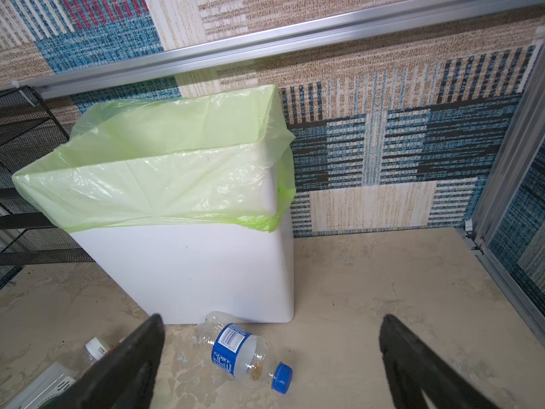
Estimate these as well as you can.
**With x right, y down, z forward as the camera axes, give the position of the blue-capped bottle relative to the gripper's fingertips in centimeters.**
(-4.6, 14.7, 22.9)

